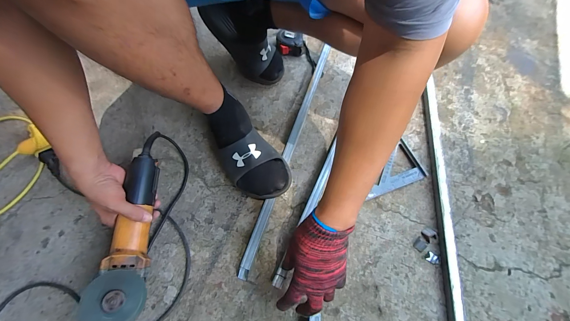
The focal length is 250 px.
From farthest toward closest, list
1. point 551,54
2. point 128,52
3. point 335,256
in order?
point 551,54 > point 335,256 > point 128,52

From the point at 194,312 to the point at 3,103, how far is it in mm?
712

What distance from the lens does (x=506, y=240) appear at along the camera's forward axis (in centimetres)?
50.7

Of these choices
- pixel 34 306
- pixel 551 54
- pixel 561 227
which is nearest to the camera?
pixel 34 306

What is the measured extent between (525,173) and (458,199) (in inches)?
7.30

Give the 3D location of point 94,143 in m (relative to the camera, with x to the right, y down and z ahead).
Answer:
(-0.308, -0.028, 0.405)

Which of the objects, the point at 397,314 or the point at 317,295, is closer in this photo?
the point at 317,295

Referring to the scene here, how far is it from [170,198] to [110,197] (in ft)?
0.426

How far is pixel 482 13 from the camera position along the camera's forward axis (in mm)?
344

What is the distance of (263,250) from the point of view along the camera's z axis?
49.1cm

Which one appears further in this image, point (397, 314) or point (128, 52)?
point (397, 314)

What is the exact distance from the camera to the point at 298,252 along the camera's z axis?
37.6 cm

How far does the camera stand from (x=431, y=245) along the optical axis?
496 mm

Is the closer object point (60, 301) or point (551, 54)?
point (60, 301)

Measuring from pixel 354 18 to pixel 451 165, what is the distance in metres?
0.411

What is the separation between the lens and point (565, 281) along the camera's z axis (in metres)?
0.473

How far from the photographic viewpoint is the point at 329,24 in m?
0.435

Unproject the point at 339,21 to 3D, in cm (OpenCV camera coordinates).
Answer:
(9.0, -22.8, 41.0)

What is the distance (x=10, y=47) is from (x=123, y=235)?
0.292 meters

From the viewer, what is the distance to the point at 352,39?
41.5cm

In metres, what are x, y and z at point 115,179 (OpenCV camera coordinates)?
(-0.296, 0.033, 0.437)

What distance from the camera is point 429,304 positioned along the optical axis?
453 millimetres

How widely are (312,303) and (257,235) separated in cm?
16.1
